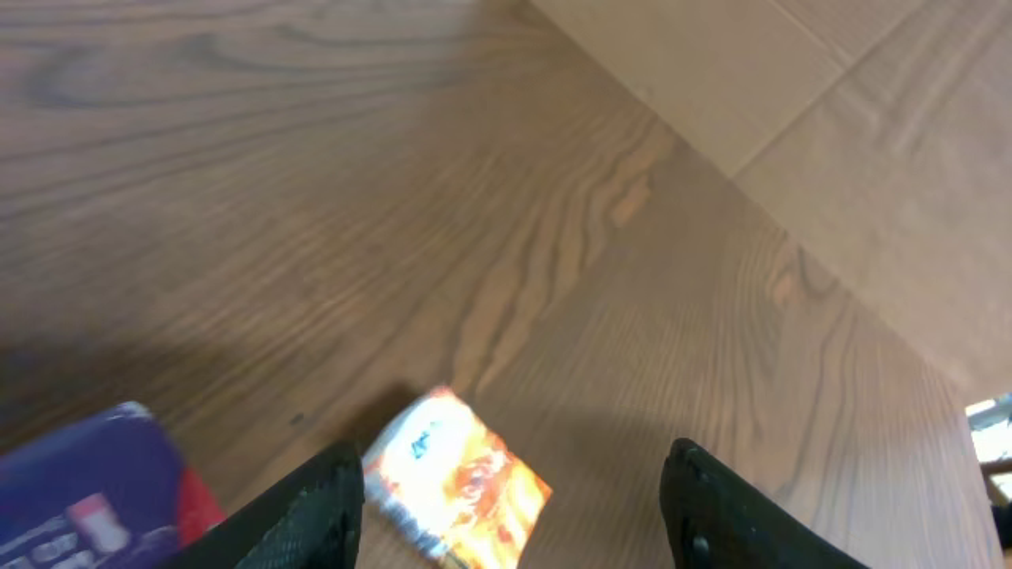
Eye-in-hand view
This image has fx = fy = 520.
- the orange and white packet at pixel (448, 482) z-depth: 21 cm.
